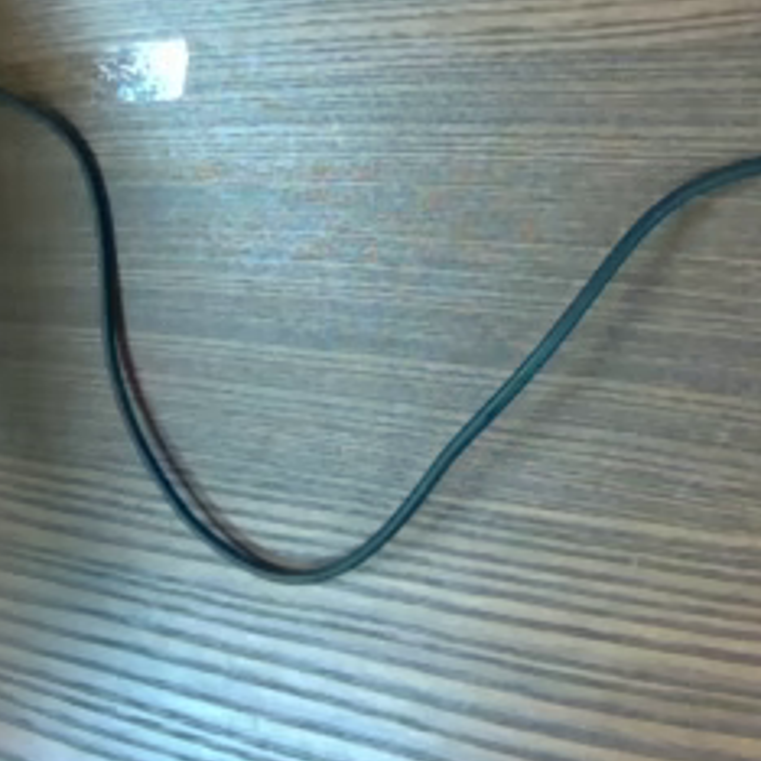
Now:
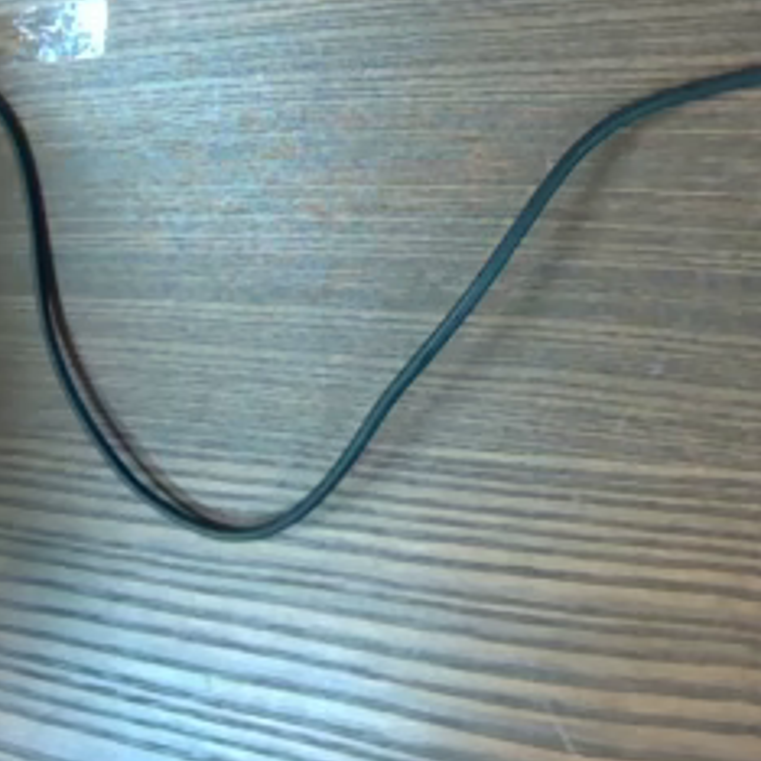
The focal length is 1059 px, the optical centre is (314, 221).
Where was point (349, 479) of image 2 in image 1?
[407, 529]
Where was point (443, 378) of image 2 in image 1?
[506, 434]
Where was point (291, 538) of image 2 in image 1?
[345, 584]
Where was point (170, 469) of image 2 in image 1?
[227, 508]
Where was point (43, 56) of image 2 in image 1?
[122, 96]
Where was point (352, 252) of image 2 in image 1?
[420, 303]
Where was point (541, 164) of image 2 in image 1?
[614, 227]
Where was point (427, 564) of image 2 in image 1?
[481, 618]
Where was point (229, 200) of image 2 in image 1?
[299, 245]
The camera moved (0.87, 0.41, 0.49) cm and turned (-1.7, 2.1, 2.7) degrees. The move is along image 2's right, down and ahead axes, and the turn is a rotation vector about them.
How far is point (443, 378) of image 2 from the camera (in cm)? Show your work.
In image 1: (506, 434)
Lens distortion: small
Without the rotation = (506, 434) rotated by (1.7, -2.1, -2.7) degrees = (474, 392)
Parallax in x = 474 - 443 = 31 px
Pixels from centre = 474 - 314 = 160 px
Depth = (focal length * move right - pixels from centre * move ahead) / parallax = (1059 * 0.87 - 160 * 0.49) / 31 = (921.33 - 78.4) / 31 = 842.93 / 31 = 27.2 cm
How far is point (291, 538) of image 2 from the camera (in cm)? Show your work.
In image 1: (345, 584)
Lens distortion: small
Without the rotation = (345, 584) rotated by (1.7, -2.1, -2.7) degrees = (322, 548)
Parallax in x = 322 - 291 = 31 px
Pixels from centre = 322 - 314 = 8 px
Depth = (focal length * move right - pixels from centre * move ahead) / parallax = (1059 * 0.87 - 8 * 0.49) / 31 = (921.33 - 3.92) / 31 = 917.41 / 31 = 29.6 cm
